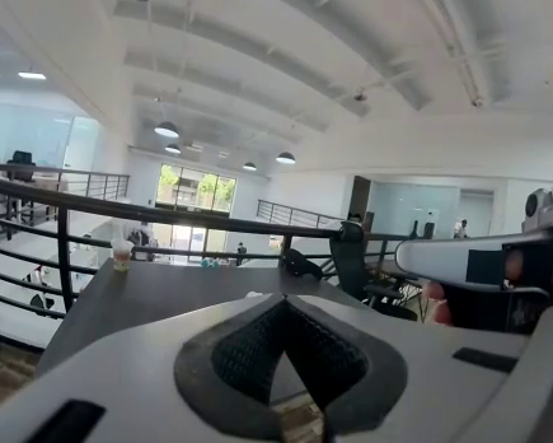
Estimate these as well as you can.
The camera sees the spot at pixel (x=215, y=125) at a depth of 5.77 m.
The camera sees the spot at pixel (x=338, y=84) at a depth of 3.34 m.
The camera sees the spot at pixel (x=371, y=304) at a depth of 1.08 m.
The camera sees the spot at pixel (x=352, y=27) at a depth of 1.79 m.
The camera sees the spot at pixel (x=459, y=204) at a depth of 3.84 m.
The camera sees the spot at pixel (x=345, y=303) at a depth of 0.91 m.
The depth at the spot at pixel (x=154, y=101) is 4.27 m.
